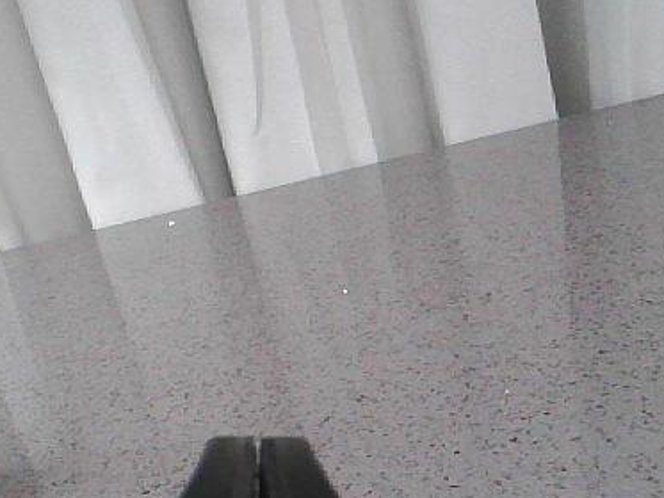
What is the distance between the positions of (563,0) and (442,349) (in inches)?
17.36

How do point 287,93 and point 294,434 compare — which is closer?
point 294,434

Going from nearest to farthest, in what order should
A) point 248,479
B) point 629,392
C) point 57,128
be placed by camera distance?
point 248,479 → point 629,392 → point 57,128

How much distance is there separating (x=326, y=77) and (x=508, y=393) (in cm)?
43.8

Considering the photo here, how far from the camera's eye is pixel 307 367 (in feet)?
1.386

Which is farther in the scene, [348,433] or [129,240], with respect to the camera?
[129,240]

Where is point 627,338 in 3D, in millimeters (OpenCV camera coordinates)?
(125, 39, 387)

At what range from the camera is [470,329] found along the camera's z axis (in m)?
0.424

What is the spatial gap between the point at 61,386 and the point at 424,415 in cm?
20.9

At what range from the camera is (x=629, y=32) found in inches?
29.46

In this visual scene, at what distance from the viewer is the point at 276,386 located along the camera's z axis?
1.341ft

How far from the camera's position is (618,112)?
0.736 meters

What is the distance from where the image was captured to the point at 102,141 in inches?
29.19

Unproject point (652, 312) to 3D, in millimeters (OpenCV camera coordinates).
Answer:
(142, 29, 406)

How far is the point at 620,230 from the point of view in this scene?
50.3 cm

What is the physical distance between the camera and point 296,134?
75.0 cm

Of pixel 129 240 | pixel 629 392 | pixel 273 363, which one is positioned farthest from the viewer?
pixel 129 240

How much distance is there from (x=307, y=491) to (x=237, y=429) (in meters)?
0.290

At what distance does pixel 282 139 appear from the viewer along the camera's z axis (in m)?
0.751

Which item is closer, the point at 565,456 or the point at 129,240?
the point at 565,456

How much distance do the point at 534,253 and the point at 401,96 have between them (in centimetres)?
30.1

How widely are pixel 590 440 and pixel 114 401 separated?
0.748 ft

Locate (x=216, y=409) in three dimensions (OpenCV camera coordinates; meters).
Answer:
(-0.053, 0.075, 0.400)
